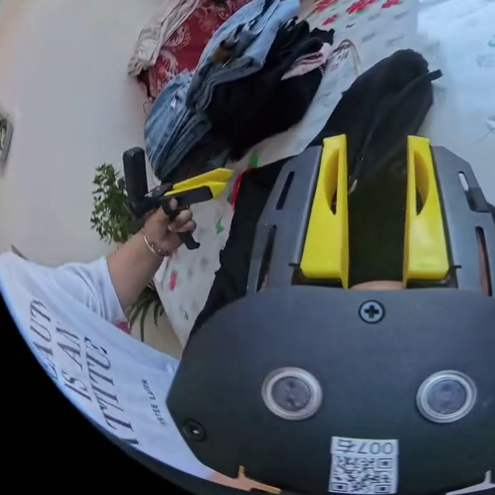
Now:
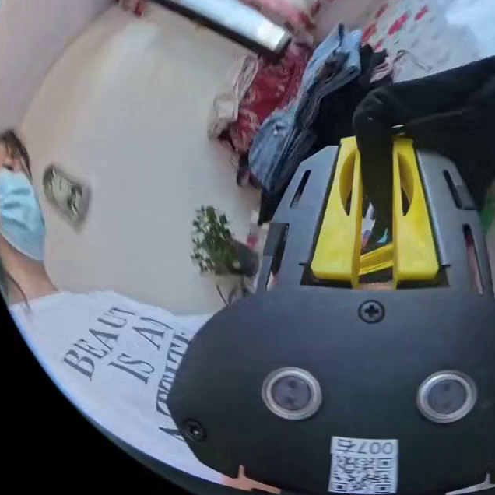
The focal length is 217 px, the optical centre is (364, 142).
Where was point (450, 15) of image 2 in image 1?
[424, 19]
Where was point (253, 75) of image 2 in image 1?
[189, 12]
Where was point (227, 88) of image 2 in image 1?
[155, 23]
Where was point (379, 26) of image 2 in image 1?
out of view
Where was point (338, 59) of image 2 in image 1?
[241, 41]
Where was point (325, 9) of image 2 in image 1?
out of view
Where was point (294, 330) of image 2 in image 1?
on the gripper
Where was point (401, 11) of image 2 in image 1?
out of view
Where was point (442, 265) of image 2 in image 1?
on the gripper
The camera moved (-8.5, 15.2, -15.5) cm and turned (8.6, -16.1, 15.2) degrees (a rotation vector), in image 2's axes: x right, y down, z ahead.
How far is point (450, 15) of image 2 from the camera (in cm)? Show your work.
Match in image 1: (424, 19)
Lens distortion: too large to triangulate
Depth ≈ 64.3 cm
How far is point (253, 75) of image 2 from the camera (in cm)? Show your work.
Match in image 1: (189, 12)
Lens distortion: too large to triangulate
Depth ≈ 152.1 cm
